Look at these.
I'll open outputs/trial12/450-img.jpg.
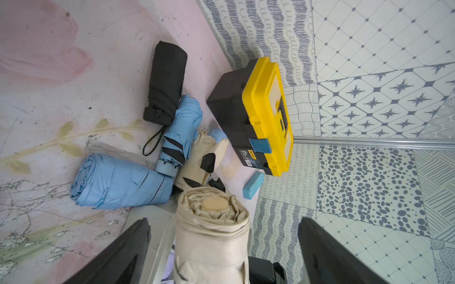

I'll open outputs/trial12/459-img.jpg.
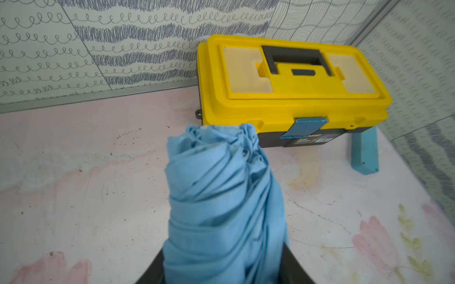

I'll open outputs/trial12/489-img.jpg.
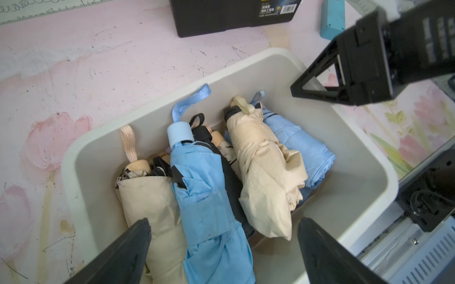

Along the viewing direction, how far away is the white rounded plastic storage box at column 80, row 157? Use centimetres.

Approximately 15.7 cm.

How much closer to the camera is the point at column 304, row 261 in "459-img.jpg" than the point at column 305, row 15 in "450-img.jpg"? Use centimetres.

9.7 cm.

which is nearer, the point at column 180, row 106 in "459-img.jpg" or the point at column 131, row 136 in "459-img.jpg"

The point at column 131, row 136 in "459-img.jpg".

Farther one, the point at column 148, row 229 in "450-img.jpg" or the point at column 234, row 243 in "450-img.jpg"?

The point at column 234, row 243 in "450-img.jpg".

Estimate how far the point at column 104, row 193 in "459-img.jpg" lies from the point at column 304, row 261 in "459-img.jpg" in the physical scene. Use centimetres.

Approximately 41.2 cm.

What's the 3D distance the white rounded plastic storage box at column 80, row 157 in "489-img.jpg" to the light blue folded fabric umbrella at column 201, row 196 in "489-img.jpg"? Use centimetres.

Approximately 12.5 cm.

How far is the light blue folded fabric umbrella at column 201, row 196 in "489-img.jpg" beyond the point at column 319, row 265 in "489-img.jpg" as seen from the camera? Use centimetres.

Approximately 7.2 cm.

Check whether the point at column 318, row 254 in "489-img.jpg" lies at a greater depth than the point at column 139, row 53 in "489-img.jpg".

No.

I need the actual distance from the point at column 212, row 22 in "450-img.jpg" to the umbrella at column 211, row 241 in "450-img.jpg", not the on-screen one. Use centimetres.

Approximately 56.5 cm.

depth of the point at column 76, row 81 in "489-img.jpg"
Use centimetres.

Approximately 34.6 cm.

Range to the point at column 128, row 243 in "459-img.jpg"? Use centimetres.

Approximately 28.1 cm.

